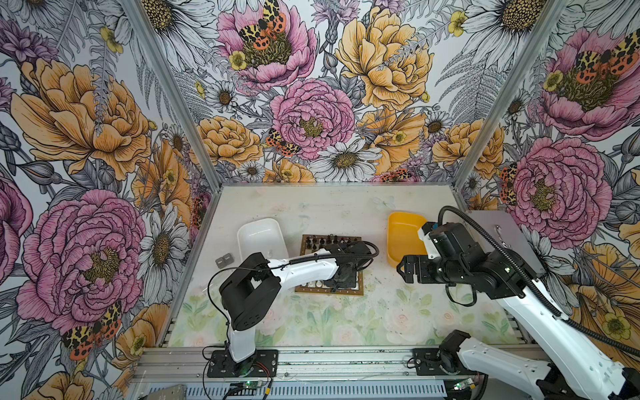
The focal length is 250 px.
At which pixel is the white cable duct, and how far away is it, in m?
(420, 391), 0.713 m
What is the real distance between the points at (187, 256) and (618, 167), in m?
1.360
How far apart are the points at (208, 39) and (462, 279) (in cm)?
99.2
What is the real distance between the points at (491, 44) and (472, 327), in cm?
93.5
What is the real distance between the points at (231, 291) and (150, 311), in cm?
51.6
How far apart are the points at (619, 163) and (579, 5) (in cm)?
45.2
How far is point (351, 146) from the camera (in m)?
1.123
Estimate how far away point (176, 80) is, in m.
0.905
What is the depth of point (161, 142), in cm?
87.3
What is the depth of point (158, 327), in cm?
85.1
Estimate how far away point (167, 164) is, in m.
0.903
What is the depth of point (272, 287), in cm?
46.4
